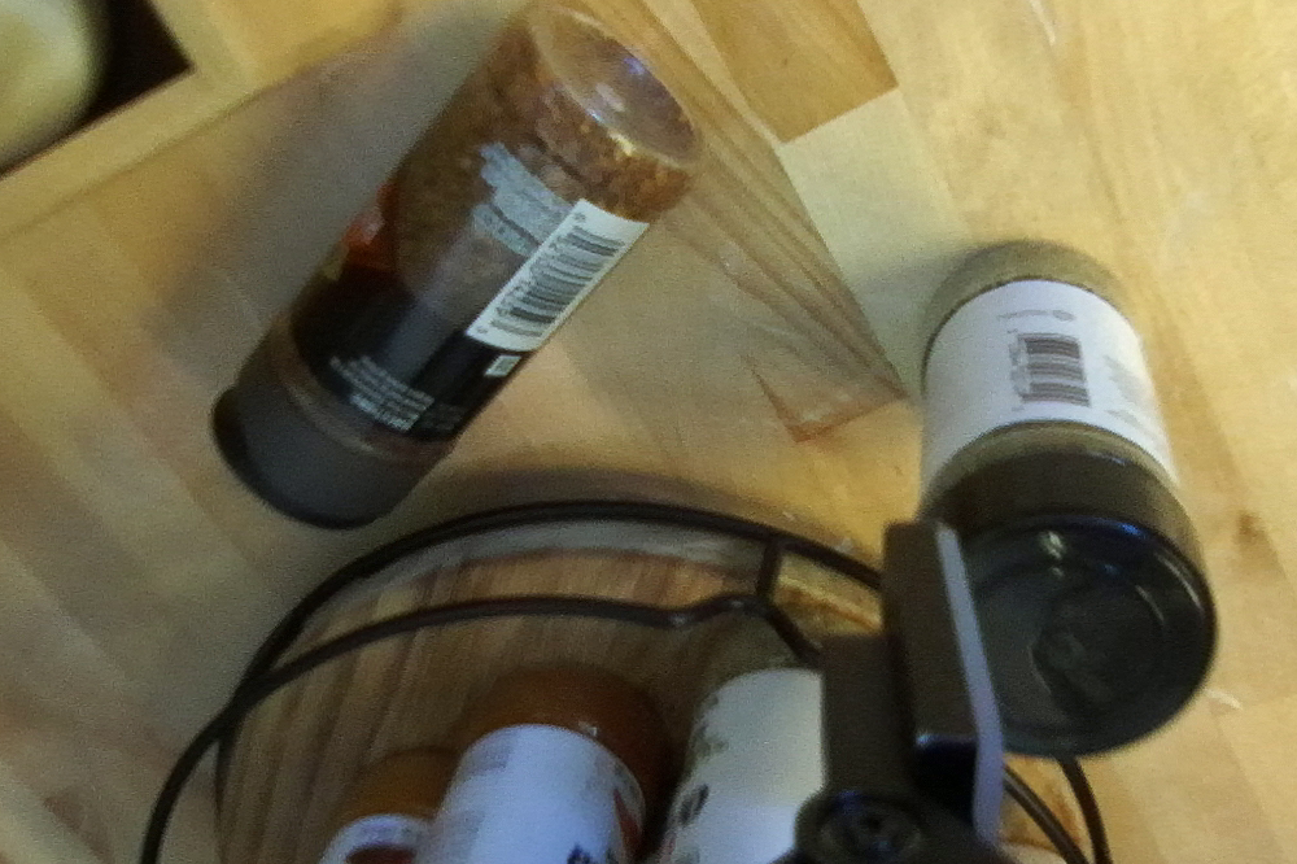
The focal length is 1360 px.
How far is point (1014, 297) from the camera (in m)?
0.252
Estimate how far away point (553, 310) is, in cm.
26.0
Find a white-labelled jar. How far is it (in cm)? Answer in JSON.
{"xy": [1055, 379], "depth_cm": 22.1}
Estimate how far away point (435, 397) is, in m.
0.265
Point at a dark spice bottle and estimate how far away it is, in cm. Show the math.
Pixel: (448, 275)
Edge pixels: (271, 505), (639, 57)
Apparent size = sqrt((639 - 271)^2 + (505 - 57)^2) = 580 px
True size ≈ 11.6 cm
Depth = focal length * true size / apparent size = 1360 * 11.6 / 580 = 27.2 cm
